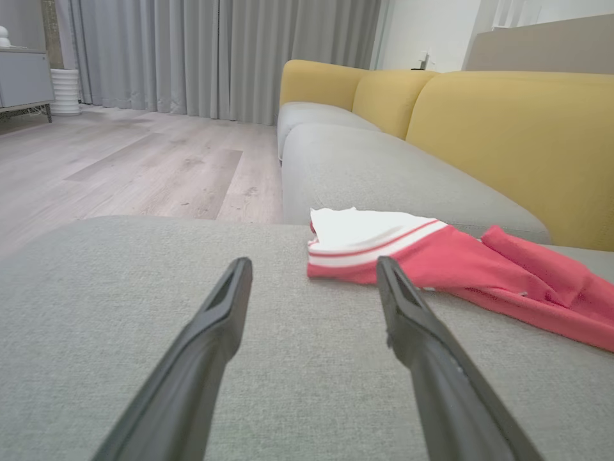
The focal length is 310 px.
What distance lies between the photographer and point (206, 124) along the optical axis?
297.3cm

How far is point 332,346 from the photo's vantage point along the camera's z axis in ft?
0.732

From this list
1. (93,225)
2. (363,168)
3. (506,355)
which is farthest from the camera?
(363,168)

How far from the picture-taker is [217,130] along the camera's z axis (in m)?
2.819

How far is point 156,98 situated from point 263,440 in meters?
3.724

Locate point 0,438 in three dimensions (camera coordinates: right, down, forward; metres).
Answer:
(-0.158, 0.107, 0.149)

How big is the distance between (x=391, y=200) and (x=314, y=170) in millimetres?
246

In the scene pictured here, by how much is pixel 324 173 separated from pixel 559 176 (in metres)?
0.557

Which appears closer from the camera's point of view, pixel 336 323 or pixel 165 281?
pixel 336 323

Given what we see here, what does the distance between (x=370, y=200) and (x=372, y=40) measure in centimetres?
325.2

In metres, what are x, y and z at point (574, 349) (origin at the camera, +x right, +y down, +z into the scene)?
(0.223, 0.100, 0.244)

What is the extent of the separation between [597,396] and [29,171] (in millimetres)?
1951

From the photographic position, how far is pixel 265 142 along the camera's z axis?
2.593 meters

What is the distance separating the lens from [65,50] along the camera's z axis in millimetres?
2938

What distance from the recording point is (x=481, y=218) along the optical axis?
643 mm

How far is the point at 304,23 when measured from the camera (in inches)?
121.86

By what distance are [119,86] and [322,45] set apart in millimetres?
2064

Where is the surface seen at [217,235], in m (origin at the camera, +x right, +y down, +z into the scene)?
(-0.104, 0.006, 0.369)

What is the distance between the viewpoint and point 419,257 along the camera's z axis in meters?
0.303

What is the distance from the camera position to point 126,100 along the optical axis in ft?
10.516

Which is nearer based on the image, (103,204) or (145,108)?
(103,204)

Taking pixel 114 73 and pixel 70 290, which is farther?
pixel 114 73

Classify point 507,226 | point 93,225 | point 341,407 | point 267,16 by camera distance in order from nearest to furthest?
1. point 341,407
2. point 93,225
3. point 507,226
4. point 267,16
